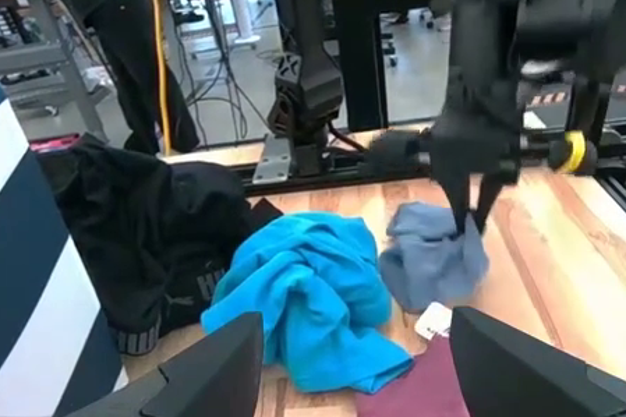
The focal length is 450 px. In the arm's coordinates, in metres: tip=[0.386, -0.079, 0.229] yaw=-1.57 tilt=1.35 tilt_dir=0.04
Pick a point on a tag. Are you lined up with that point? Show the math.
Tag: at (431, 320)
Spot straight below the gripper: below the image
Error right in the image ≈ 0.058 m
Error up in the image ≈ 0.230 m
Image right, in the arm's axes = (cos(yaw), sin(yaw)) = (cos(-1.57), sin(-1.57)) = (0.001, -1.000)
Image up, in the arm's axes = (-sin(yaw), cos(yaw)) = (1.000, 0.001)
Move = error right · image right + error up · image up = 0.058 · (0.001, -1.000) + 0.230 · (1.000, 0.001) = (0.230, -0.058) m
New position = tip + move = (0.386, -0.079) + (0.230, -0.058) = (0.616, -0.137) m
Distance to move = √(0.230² + (-0.058)²) = 0.237 m
Lined up (within 0.02 m)? 0.237 ≥ 0.02, so no
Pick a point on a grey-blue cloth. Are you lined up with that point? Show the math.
Grey-blue cloth: at (431, 261)
Spot straight below the gripper: below the image
Error right in the image ≈ 0.066 m
Error up in the image ≈ 0.270 m
Image right, in the arm's axes = (cos(yaw), sin(yaw)) = (cos(-1.57), sin(-1.57)) = (0.001, -1.000)
Image up, in the arm's axes = (-sin(yaw), cos(yaw)) = (1.000, 0.001)
Move = error right · image right + error up · image up = 0.066 · (0.001, -1.000) + 0.270 · (1.000, 0.001) = (0.270, -0.066) m
New position = tip + move = (0.386, -0.079) + (0.270, -0.066) = (0.656, -0.145) m
Distance to move = √(0.270² + (-0.066)²) = 0.278 m
Lined up (within 0.02 m)? 0.278 ≥ 0.02, so no
